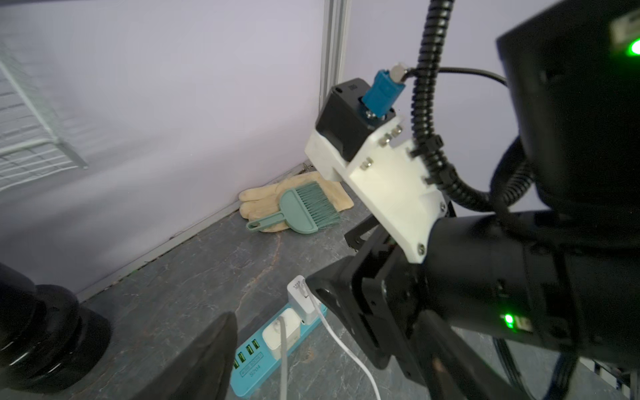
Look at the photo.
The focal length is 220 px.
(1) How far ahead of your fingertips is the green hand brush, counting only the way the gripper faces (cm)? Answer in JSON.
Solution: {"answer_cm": 37.6}
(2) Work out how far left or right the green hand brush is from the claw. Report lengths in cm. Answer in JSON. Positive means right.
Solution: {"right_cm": -3.0}
